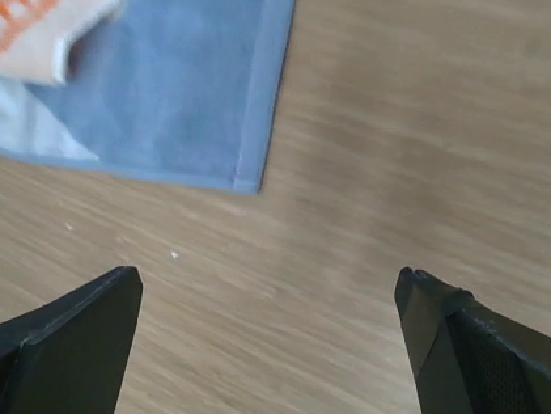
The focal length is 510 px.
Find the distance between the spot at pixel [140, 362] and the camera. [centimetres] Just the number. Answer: 31.4
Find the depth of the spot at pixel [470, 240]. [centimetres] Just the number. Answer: 23.6
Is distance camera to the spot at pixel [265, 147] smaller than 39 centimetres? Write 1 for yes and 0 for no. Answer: 1
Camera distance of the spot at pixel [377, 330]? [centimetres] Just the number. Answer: 25.6
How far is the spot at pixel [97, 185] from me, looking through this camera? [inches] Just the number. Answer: 12.5
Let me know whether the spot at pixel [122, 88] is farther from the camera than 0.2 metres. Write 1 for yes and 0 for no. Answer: 1
